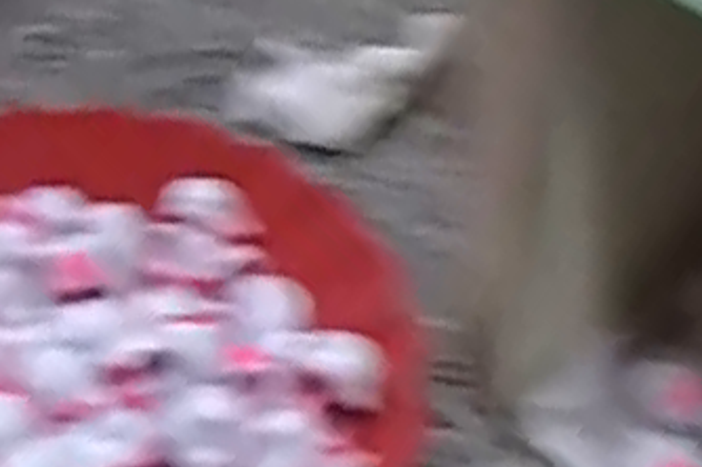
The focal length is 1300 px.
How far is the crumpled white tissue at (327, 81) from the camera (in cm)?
51.8
